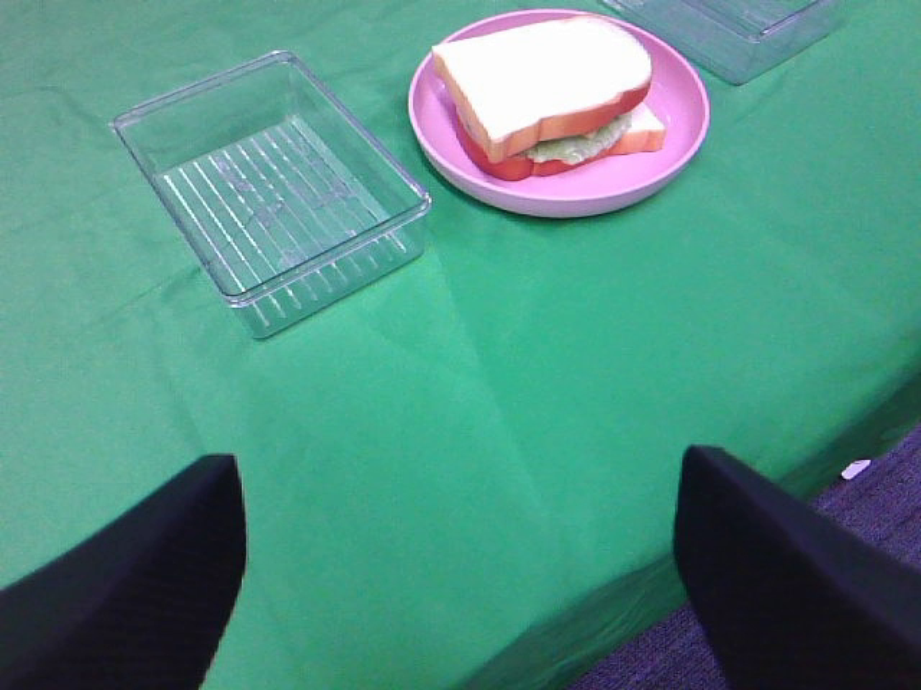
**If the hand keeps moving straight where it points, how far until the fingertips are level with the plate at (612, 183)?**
~0.387 meters

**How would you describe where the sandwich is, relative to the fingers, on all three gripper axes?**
0.066 meters right, then 0.041 meters up, then 0.392 meters forward

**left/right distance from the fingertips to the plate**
0.112 meters right

